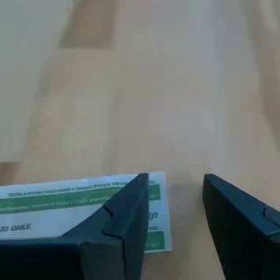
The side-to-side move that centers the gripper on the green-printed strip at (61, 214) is 4.7 cm left.
